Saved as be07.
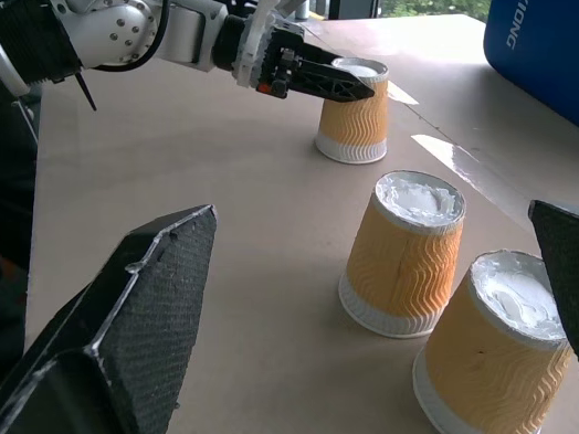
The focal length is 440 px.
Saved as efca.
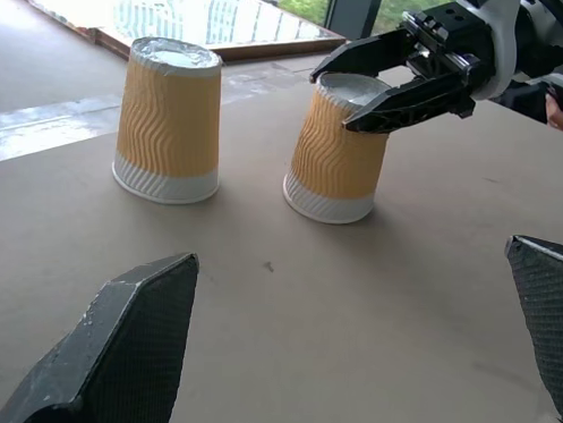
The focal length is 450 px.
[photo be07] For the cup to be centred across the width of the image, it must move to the left.
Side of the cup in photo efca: left.
